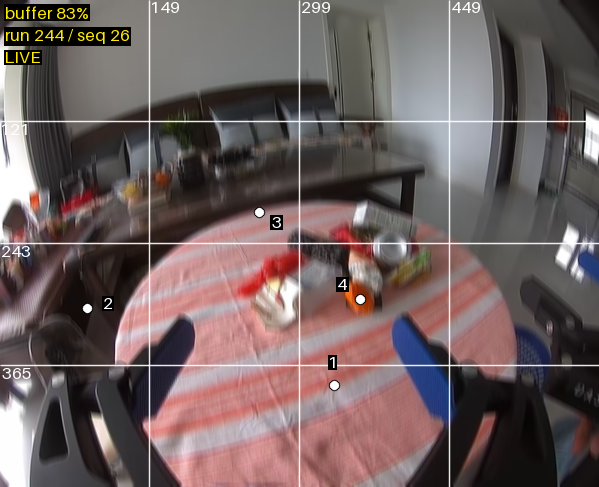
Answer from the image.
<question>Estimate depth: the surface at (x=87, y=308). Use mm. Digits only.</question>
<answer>786</answer>
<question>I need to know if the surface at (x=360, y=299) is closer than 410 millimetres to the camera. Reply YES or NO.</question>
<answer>YES</answer>
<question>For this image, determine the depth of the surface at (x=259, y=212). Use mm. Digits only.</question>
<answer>644</answer>
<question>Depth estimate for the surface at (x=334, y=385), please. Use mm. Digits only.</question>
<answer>233</answer>
